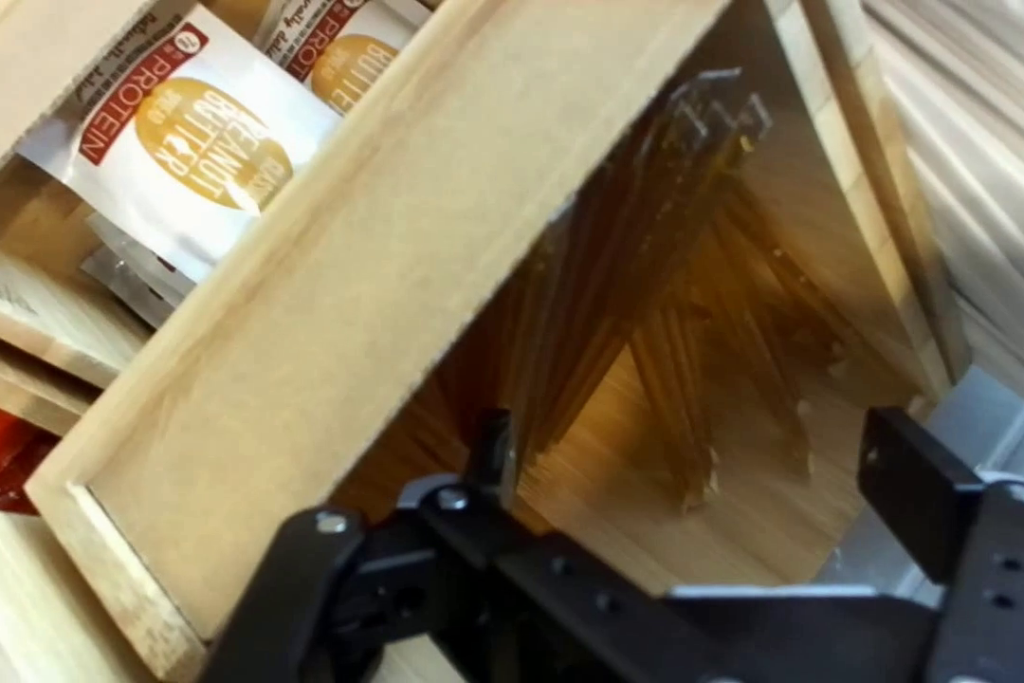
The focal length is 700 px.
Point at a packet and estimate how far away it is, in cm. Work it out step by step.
Pixel: (189, 129)
Opposite edges: (108, 220), (252, 47)
Size in pixels = √((252 − 108)² + (220 − 47)²) = 225 px
Physical size ≈ 6.8 cm
Depth = focal length × physical size ÷ size in pixels = 700 × 6.8 ÷ 225 = 21.2 cm
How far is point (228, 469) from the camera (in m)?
0.122
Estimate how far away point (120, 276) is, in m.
0.245
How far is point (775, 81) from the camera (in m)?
0.146
